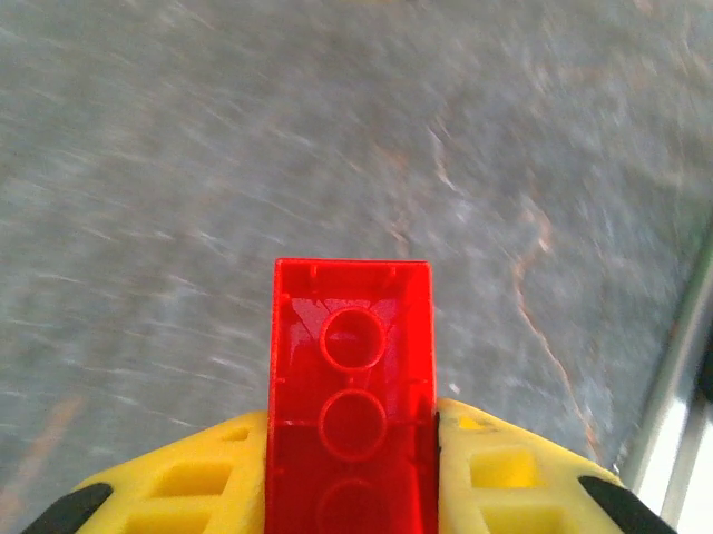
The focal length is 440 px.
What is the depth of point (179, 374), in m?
0.174
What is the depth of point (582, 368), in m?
0.205
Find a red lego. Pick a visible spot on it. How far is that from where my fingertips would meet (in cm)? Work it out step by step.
Where the fingertips would meet: pixel (356, 430), depth ≈ 9.4 cm
Red lego: pixel (352, 464), depth ≈ 7.7 cm
Ahead = object depth - fingertip depth = 7.7 - 9.4 = -1.7 cm
Right of the fingertips ≈ -0.1 cm
Down from the fingertips ≈ 0.0 cm
Straight-line distance = √(ahead² + right² + down²) = √((-1.7)² + (-0.1)² + 0.0²) = 1.7 cm
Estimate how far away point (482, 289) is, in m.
0.215
